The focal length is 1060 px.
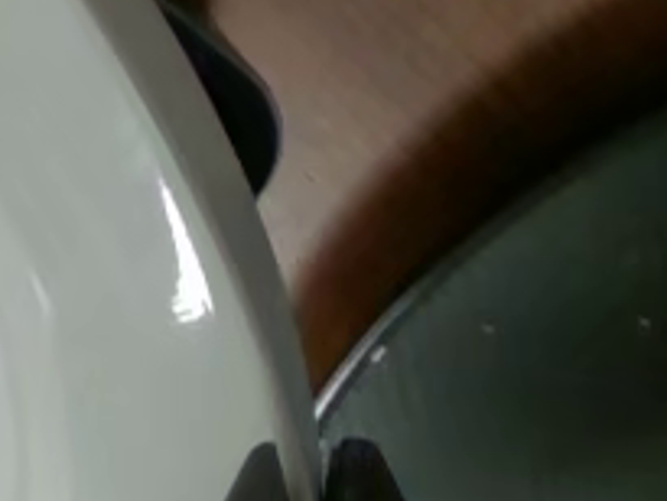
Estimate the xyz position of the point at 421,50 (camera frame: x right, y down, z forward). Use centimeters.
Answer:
(2.2, -5.0, 25.8)

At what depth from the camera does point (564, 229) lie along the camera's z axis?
30.0 centimetres

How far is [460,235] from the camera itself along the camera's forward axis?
0.299m

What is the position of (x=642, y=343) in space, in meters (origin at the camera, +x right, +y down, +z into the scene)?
(0.098, 0.029, 0.343)

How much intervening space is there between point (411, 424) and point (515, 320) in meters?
0.049

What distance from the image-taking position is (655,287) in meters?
0.328

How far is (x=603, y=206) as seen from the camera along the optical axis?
0.976ft

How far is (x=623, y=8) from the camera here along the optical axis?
0.264m

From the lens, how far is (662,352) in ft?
1.145

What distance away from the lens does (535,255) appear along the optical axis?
0.304 meters

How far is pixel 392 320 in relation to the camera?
0.306m

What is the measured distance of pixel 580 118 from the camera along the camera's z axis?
284 millimetres

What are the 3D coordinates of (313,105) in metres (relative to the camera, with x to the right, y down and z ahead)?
(-0.005, -0.036, 0.261)
